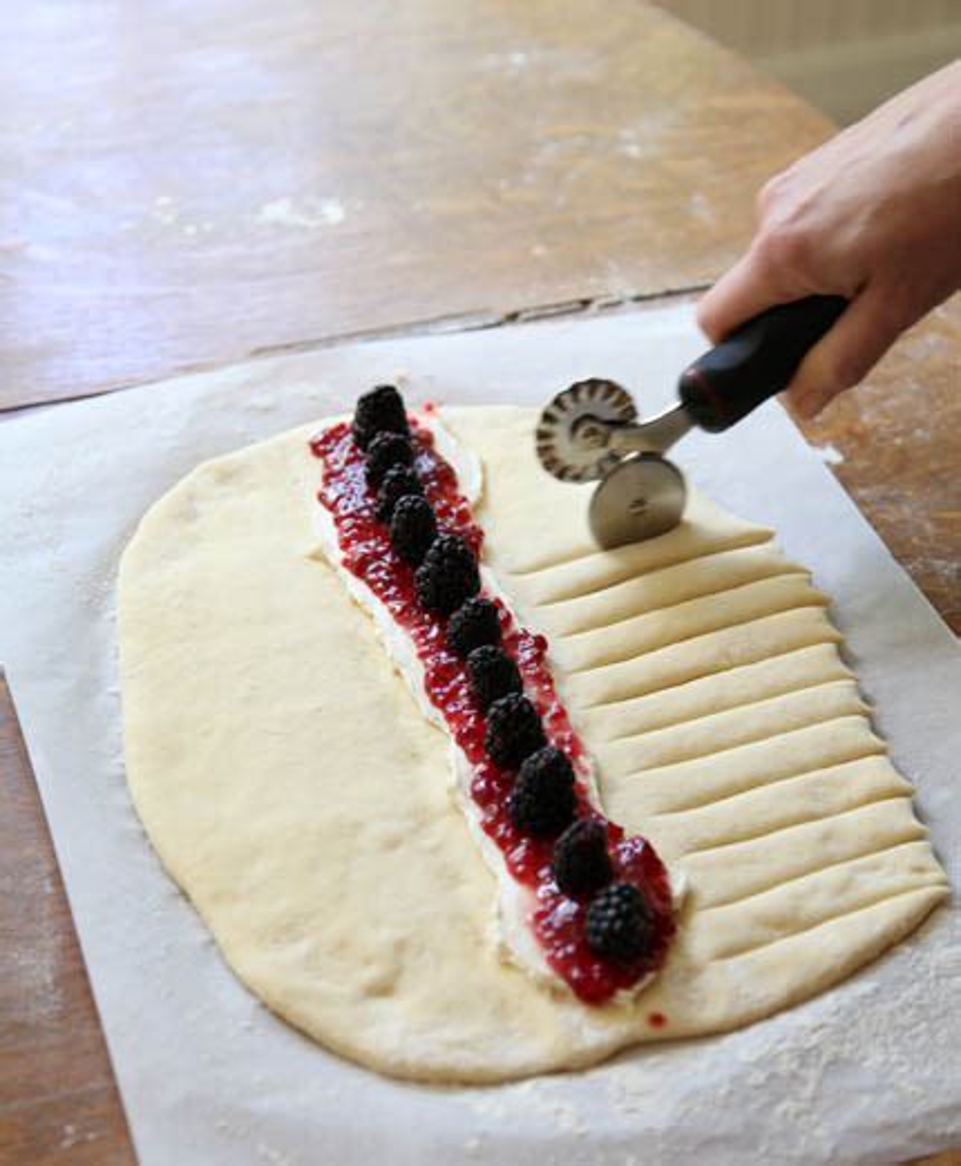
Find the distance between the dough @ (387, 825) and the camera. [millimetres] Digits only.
779
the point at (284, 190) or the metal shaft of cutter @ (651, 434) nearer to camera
metal shaft of cutter @ (651, 434)
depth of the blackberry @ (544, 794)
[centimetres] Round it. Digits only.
75
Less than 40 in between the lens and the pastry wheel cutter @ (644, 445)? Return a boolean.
True
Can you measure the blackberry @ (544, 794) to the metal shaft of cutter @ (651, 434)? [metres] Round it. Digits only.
0.15
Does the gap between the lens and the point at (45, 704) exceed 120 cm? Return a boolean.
False
